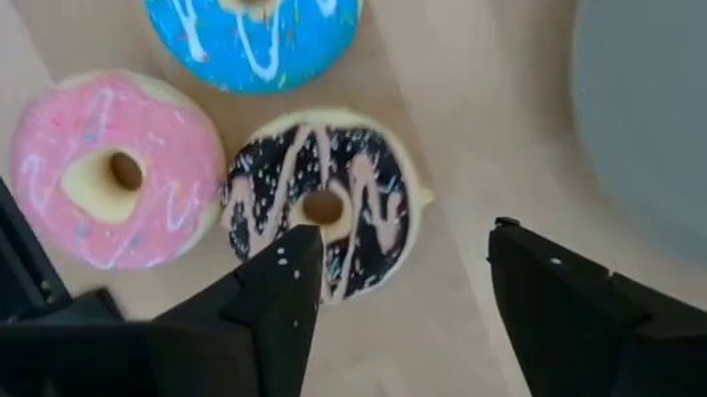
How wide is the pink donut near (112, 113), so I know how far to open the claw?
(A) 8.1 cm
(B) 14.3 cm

(A) 8.1 cm

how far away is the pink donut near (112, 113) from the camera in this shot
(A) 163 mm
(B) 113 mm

(A) 163 mm

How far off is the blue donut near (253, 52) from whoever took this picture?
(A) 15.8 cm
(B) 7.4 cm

(A) 15.8 cm

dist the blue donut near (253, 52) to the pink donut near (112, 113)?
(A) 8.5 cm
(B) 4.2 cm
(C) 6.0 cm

(C) 6.0 cm

